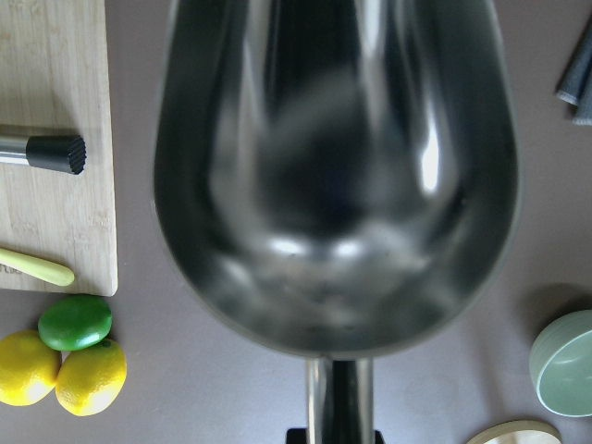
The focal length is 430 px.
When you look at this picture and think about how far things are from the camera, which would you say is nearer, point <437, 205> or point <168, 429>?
point <437, 205>
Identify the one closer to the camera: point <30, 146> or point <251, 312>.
point <251, 312>
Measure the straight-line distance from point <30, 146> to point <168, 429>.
380 millimetres
